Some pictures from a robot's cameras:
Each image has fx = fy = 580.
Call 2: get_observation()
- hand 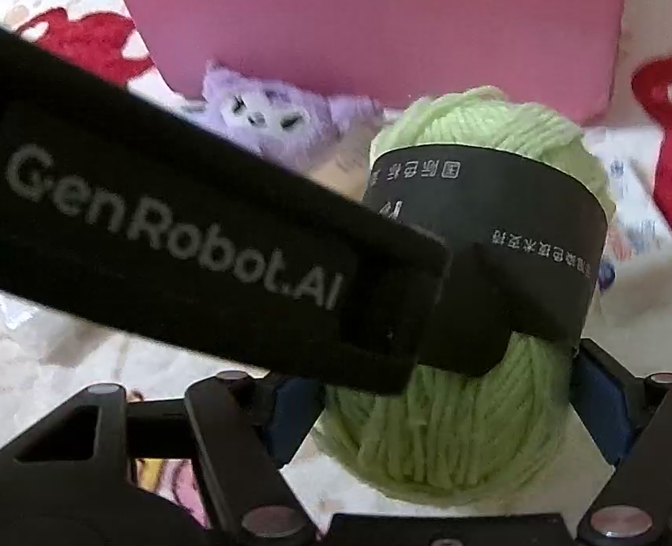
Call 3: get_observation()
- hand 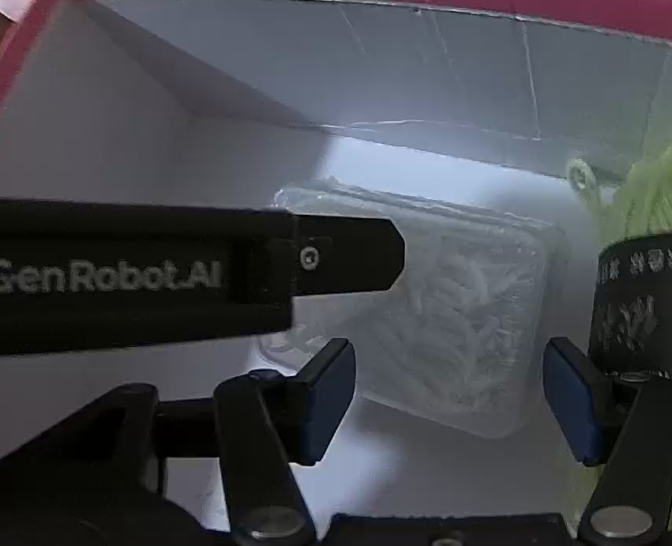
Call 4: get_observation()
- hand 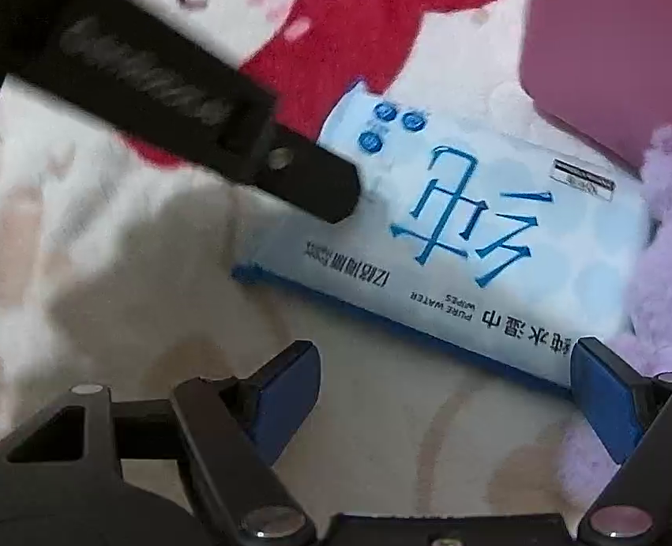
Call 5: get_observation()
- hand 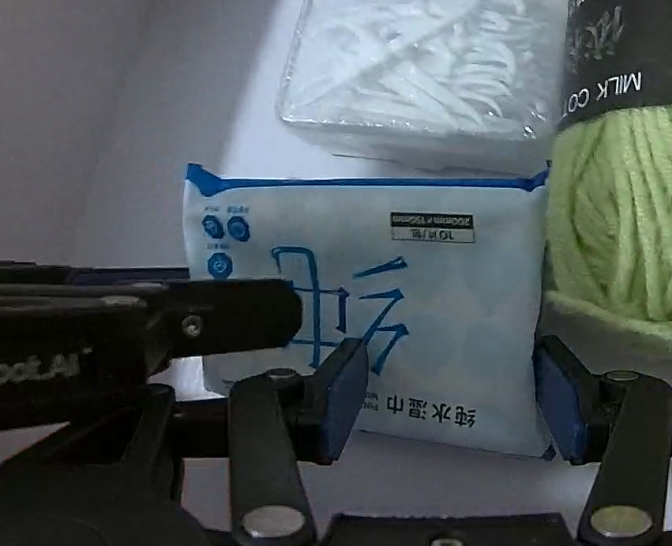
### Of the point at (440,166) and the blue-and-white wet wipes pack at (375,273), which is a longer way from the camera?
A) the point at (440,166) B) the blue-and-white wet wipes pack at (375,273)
A) the point at (440,166)

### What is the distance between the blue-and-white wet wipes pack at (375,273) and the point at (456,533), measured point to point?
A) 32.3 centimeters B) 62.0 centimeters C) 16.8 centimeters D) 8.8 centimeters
D) 8.8 centimeters

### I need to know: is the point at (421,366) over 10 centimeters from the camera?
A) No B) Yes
B) Yes

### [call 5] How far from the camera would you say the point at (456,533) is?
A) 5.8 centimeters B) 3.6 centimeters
A) 5.8 centimeters

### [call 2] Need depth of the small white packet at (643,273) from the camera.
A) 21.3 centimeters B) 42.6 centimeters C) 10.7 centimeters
A) 21.3 centimeters

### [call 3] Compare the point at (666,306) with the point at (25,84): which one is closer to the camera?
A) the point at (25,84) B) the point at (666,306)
B) the point at (666,306)

